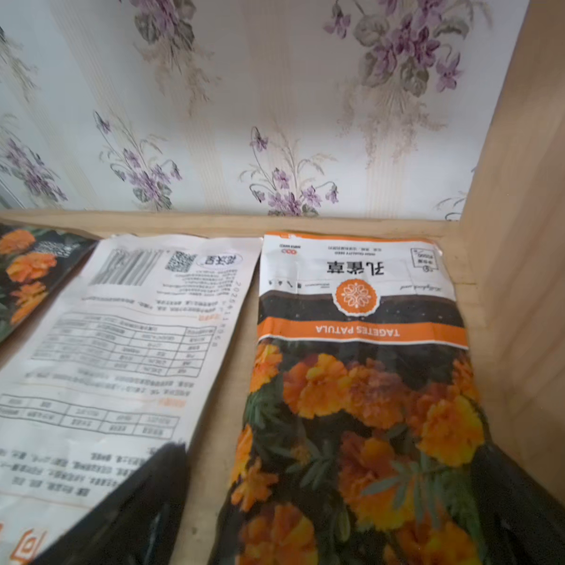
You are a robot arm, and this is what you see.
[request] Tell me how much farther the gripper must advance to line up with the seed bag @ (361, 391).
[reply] about 1.6 inches
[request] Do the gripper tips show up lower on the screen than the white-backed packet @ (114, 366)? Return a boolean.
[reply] true
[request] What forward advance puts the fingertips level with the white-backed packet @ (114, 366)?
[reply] about 2.2 inches
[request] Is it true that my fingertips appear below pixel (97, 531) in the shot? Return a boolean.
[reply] false
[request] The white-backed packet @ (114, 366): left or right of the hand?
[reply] left
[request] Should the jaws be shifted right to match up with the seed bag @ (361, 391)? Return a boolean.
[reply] true
